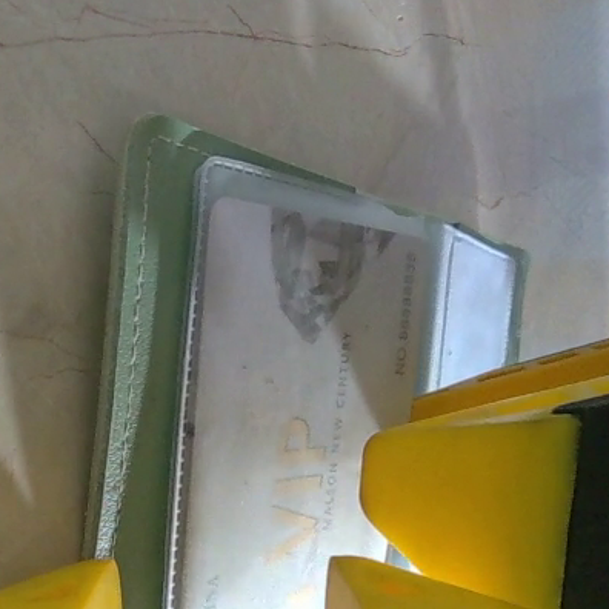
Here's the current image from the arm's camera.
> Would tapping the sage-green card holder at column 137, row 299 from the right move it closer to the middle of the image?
No.
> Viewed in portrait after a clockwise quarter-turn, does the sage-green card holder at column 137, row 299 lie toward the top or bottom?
Top.
